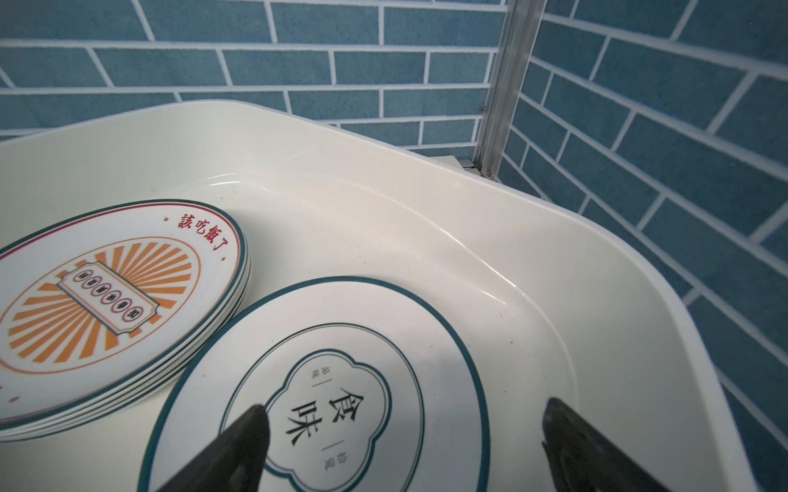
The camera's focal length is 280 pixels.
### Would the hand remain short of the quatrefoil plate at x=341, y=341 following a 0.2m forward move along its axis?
no

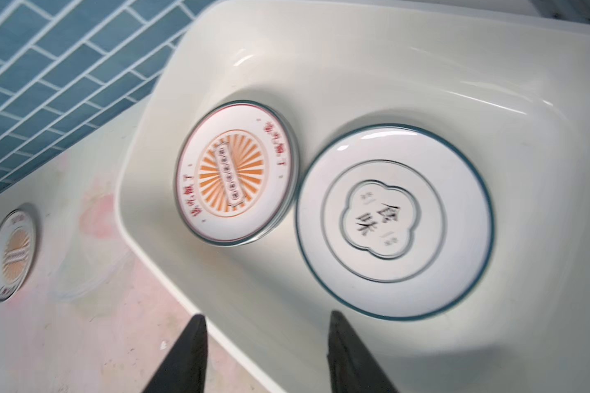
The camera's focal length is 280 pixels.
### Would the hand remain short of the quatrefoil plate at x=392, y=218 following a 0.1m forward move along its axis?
yes

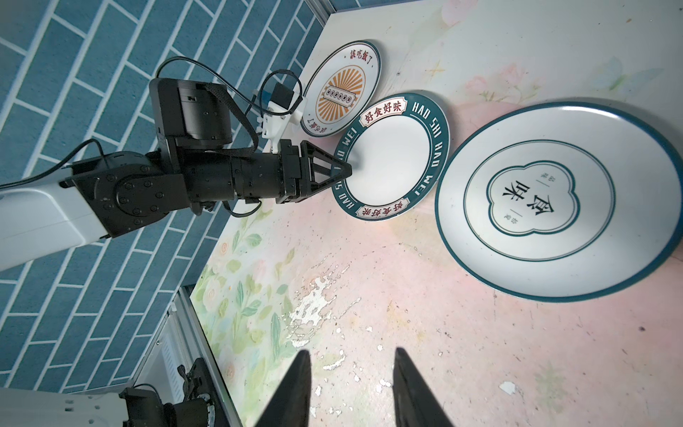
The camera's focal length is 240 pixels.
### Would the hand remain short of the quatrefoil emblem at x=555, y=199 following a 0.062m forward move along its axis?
yes

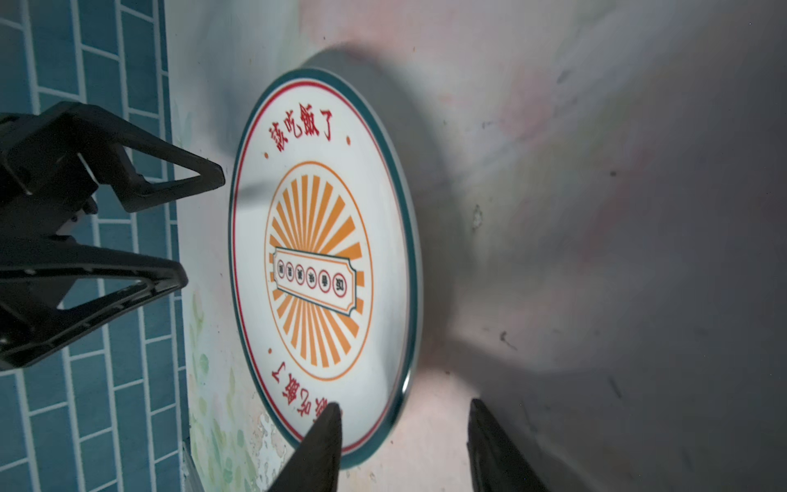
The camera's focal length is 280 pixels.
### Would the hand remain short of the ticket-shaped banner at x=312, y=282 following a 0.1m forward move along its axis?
no

